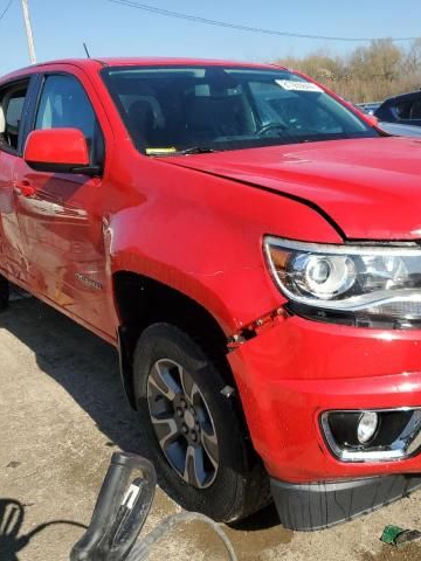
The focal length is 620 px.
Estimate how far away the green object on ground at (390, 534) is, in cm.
237.2
